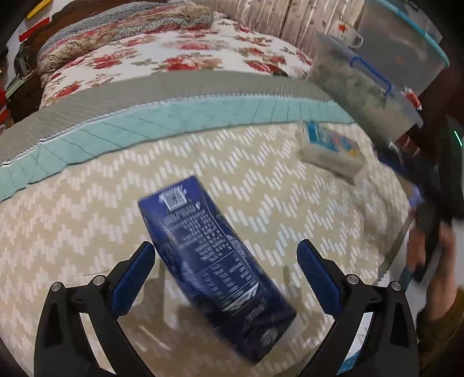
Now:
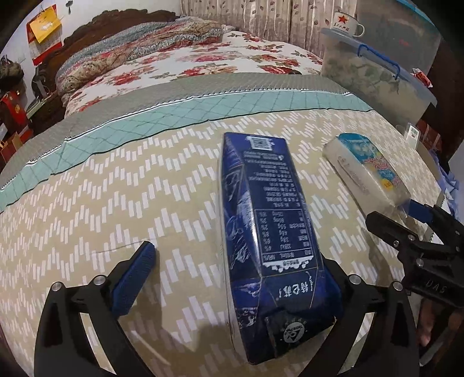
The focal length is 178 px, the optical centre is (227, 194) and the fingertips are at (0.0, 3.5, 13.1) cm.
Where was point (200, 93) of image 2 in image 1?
[179, 95]
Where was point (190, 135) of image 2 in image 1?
[167, 150]
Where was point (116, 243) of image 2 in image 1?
[102, 266]
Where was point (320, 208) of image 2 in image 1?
[286, 237]
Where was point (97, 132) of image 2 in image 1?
[72, 135]
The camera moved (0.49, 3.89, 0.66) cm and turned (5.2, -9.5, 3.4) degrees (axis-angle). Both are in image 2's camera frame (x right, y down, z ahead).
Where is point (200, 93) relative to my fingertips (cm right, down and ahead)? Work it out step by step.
Match in image 1: (179, 95)
Lens distortion: large, but it mostly cancels out here
Without the rotation = (179, 95) rotated by (-5.2, 9.5, -3.4) degrees = (206, 120)
Parallax in y = 120 − 93 = 27 px
Pixels from centre = 120 − 194 = -74 px
Depth = (focal length × move down − pixels from centre × move ahead) / parallax = (178 × 3.89 − (-74) × 0.66) / 27 = (692.42 − (-48.84)) / 27 = 741.26 / 27 = 27.5 cm
Right of the camera ≈ -4.8 cm
Down from the camera ≈ -17.8 cm
Offset = (right, down, depth) − fingertips = (-4.8, -17.8, 27.5) − (0.0, 3.5, 13.1) = (-4.8, -21.3, 14.4) cm
Is that point where the fingertips would close? no
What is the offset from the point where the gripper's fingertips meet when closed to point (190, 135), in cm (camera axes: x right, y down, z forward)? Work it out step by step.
Match in image 1: (167, 150)
Lens distortion: small
Without the rotation = (167, 150) rotated by (-5.2, 9.5, -3.4) degrees = (197, 171)
Parallax in y = 171 − 135 = 36 px
Pixels from centre = 171 − 194 = -23 px
Depth = (focal length × move down − pixels from centre × move ahead) / parallax = (178 × 3.89 − (-23) × 0.66) / 36 = (692.42 − (-15.18)) / 36 = 707.6 / 36 = 19.7 cm
Right of the camera ≈ -4.3 cm
Down from the camera ≈ -6.9 cm
Offset = (right, down, depth) − fingertips = (-4.3, -6.9, 19.7) − (0.0, 3.5, 13.1) = (-4.3, -10.4, 6.6) cm
Is that point where the fingertips would close? no
